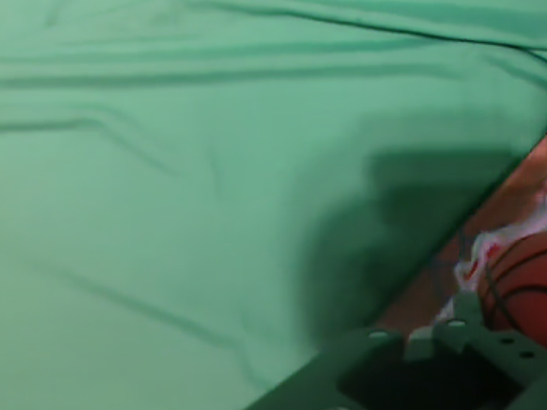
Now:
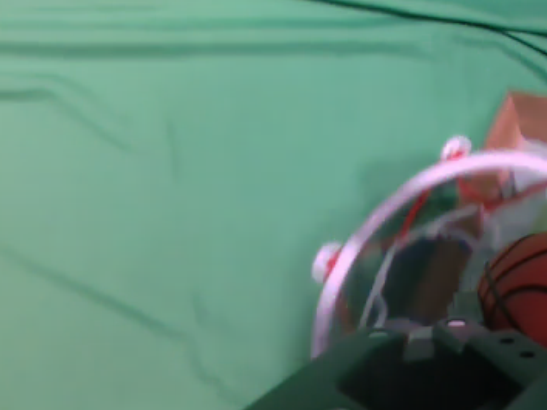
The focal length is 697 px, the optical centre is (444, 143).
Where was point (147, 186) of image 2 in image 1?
[190, 209]
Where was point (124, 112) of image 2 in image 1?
[166, 139]
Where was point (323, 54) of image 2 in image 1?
[355, 77]
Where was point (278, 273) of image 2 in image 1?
[316, 287]
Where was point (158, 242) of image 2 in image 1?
[202, 262]
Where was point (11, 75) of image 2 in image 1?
[57, 107]
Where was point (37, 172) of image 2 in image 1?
[86, 199]
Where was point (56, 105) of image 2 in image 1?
[101, 135]
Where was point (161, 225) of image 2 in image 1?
[204, 245]
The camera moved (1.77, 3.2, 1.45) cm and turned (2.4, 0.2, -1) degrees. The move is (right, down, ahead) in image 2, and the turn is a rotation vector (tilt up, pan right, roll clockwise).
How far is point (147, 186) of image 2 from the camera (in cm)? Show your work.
Same point in image 1: (190, 209)
Lens distortion: small
With the camera's turn undone = (190, 209) rotated by (-2.4, -0.2, 1) degrees = (185, 234)
Parallax in y = 234 - 186 = 48 px
Pixels from centre = 234 - 143 = 91 px
Depth = (focal length * move down - pixels from centre * move ahead) / parallax = (697 * 3.2 - 91 * 1.45) / 48 = (2230.4 - 131.95) / 48 = 2098.45 / 48 = 43.7 cm
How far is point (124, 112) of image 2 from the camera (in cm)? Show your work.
Same point in image 1: (166, 139)
Lens distortion: small
With the camera's turn undone = (166, 139) rotated by (-2.4, -0.2, 1) degrees = (163, 163)
Parallax in y = 163 - 112 = 51 px
Pixels from centre = 163 - 143 = 20 px
Depth = (focal length * move down - pixels from centre * move ahead) / parallax = (697 * 3.2 - 20 * 1.45) / 51 = (2230.4 - 29) / 51 = 2201.4 / 51 = 43.2 cm
